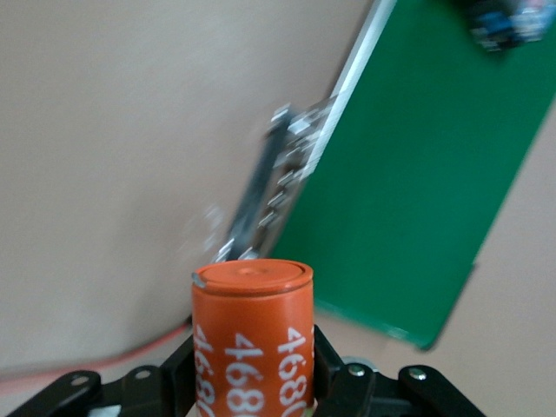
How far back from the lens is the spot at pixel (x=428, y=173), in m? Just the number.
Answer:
0.230
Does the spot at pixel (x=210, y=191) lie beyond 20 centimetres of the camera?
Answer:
Yes.
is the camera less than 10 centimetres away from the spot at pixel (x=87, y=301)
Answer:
No.
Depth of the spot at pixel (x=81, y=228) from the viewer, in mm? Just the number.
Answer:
247
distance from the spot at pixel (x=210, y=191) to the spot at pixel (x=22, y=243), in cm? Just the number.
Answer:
13.8
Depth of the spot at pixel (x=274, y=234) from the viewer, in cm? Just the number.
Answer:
21.5
